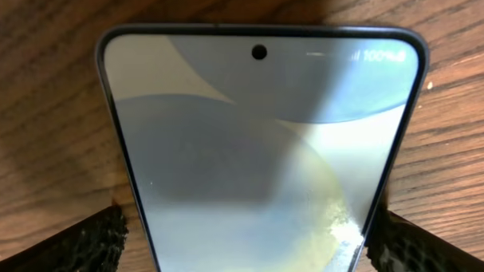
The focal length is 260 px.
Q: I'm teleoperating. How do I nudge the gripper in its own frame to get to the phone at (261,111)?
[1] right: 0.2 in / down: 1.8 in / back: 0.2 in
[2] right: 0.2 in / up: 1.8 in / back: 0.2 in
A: 2
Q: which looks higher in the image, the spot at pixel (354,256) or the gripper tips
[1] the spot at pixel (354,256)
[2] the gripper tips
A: 2
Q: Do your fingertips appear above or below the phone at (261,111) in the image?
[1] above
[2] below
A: 2
